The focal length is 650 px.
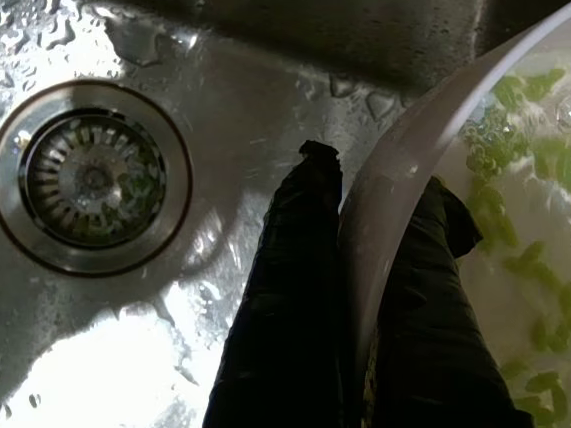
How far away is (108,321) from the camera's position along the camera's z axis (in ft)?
1.367

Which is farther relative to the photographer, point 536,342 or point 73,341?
point 73,341

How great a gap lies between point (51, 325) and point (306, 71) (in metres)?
0.236

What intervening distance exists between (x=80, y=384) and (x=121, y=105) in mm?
179

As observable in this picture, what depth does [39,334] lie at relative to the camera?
404 millimetres

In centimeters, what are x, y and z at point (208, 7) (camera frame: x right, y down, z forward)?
(-4.7, -12.5, 40.4)

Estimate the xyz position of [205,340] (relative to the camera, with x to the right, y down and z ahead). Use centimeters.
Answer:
(-5.3, 8.4, 43.3)

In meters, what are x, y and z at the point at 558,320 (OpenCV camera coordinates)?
(0.070, 0.027, 0.168)

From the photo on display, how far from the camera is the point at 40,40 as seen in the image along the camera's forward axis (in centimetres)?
40.7

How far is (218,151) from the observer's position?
1.427 feet

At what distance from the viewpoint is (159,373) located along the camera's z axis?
1.400ft

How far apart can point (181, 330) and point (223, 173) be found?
106 millimetres

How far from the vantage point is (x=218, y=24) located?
0.426 m

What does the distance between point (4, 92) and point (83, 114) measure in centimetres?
4.7

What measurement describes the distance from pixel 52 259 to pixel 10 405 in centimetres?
9.4

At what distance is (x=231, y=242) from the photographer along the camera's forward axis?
0.427 m

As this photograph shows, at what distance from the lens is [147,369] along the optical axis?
42.5 centimetres

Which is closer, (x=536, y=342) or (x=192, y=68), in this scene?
(x=536, y=342)

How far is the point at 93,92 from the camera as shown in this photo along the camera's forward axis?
1.370ft

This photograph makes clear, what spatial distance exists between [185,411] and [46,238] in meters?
0.144

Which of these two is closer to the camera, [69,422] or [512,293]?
[512,293]
